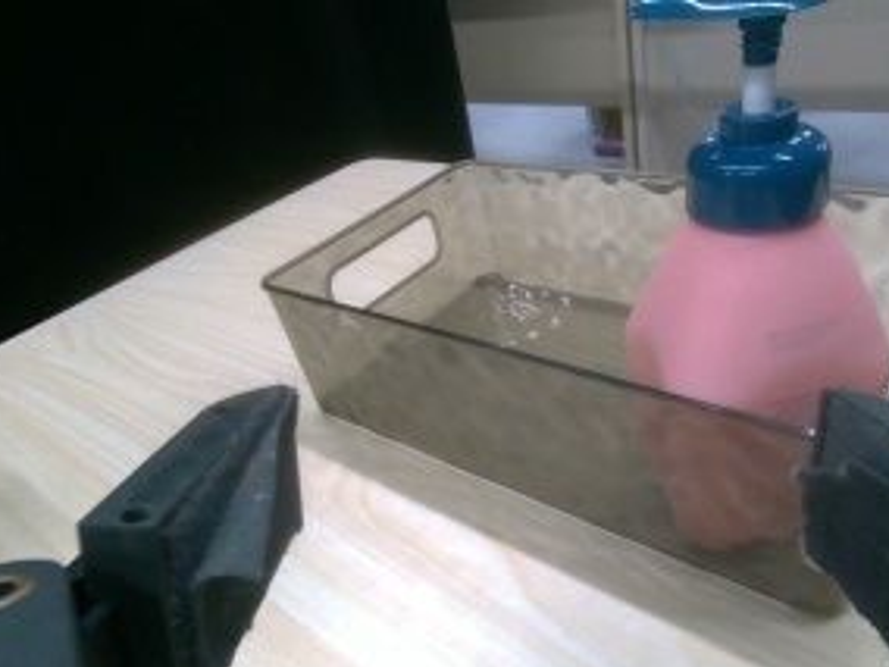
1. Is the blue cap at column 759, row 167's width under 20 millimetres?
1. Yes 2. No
2
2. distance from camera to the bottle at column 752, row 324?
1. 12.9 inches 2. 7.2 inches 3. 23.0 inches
2
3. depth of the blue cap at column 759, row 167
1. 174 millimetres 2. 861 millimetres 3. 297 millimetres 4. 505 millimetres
1
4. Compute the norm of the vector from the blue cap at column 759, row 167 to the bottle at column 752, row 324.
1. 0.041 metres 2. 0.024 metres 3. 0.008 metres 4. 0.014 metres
1
